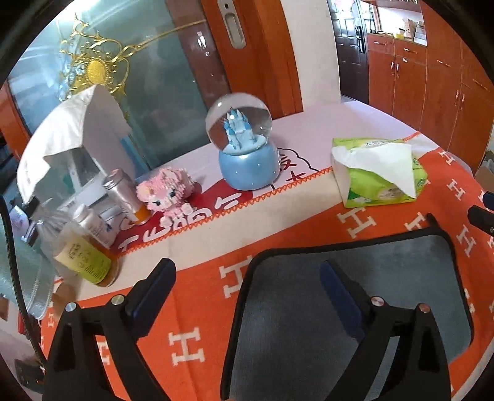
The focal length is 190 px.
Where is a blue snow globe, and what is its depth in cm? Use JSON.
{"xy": [239, 121], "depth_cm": 25.3}
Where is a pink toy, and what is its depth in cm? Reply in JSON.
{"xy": [165, 192], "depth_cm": 28.1}
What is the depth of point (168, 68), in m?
0.35
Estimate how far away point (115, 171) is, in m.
0.27
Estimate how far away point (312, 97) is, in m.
0.47
